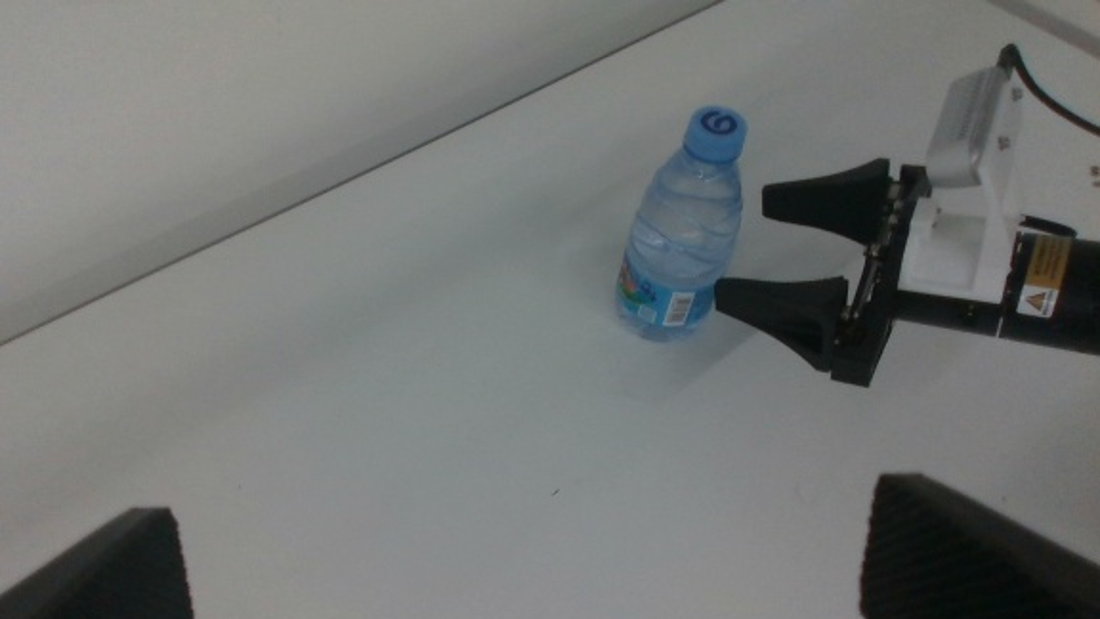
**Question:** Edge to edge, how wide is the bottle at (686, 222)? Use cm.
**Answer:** 5.8 cm

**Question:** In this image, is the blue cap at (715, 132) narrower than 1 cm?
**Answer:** No

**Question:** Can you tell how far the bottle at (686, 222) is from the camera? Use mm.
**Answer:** 497 mm

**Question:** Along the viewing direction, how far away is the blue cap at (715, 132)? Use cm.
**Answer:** 45.7 cm

